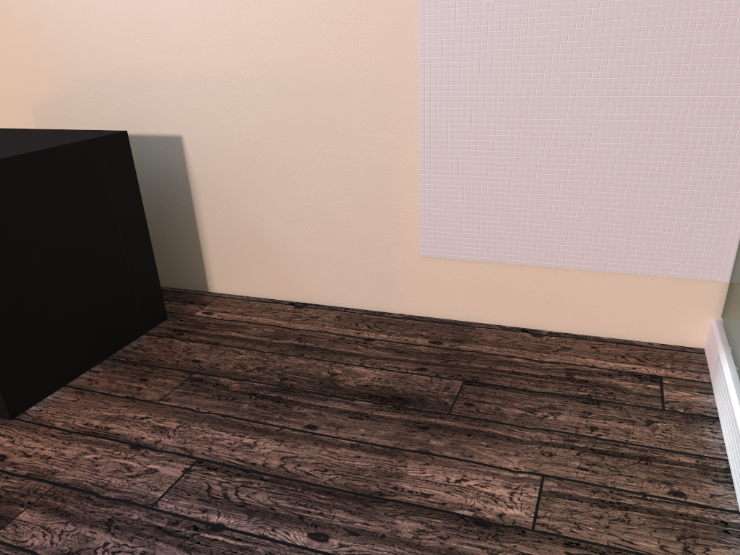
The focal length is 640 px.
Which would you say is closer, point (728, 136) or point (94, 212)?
point (728, 136)

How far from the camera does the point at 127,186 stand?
2.35 metres

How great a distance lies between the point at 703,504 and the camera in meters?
1.56

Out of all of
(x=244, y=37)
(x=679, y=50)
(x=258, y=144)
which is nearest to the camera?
(x=679, y=50)

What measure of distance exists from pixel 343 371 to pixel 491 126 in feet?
3.21

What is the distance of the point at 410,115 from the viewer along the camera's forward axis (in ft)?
7.43

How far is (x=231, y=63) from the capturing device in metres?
2.42

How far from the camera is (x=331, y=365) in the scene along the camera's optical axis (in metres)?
2.26

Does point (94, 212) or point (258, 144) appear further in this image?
point (258, 144)

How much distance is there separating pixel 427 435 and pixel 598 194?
3.30 ft

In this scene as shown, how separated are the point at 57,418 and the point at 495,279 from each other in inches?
62.1

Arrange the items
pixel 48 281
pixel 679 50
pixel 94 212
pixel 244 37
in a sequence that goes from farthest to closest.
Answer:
pixel 244 37 → pixel 94 212 → pixel 48 281 → pixel 679 50

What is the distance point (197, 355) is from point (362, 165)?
935 millimetres

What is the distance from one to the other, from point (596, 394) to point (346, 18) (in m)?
1.51

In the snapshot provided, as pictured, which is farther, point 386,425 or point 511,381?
point 511,381

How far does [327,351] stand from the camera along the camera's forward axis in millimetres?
2349

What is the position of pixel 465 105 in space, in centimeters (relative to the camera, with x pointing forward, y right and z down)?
(218, 32, -67)

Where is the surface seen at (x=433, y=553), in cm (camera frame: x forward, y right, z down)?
(145, 15, 57)

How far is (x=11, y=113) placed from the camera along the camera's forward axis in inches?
113

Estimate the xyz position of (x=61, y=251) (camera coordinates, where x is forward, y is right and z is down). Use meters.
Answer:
(2.10, -1.01, -0.17)

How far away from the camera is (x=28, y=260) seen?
78.0 inches

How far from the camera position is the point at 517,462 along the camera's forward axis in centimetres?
173

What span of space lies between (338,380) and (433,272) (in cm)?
62
